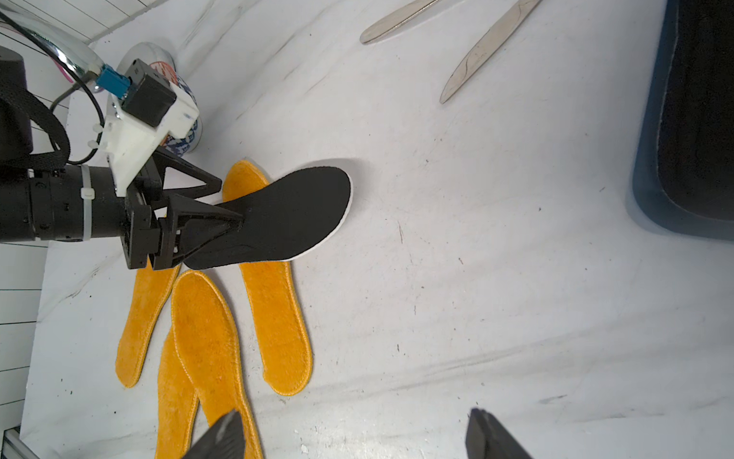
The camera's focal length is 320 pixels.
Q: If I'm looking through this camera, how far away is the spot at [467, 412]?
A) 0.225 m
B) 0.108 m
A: A) 0.225 m
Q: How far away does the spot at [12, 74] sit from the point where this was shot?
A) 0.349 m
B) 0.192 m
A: B) 0.192 m
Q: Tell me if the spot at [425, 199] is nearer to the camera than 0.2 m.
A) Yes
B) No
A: B) No
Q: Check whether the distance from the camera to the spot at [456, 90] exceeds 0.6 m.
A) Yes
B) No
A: B) No
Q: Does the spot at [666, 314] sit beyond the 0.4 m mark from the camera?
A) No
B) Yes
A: A) No
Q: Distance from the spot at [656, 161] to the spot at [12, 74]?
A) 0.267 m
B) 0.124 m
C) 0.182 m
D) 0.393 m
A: D) 0.393 m
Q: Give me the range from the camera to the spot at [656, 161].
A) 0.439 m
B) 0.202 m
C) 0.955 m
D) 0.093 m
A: B) 0.202 m
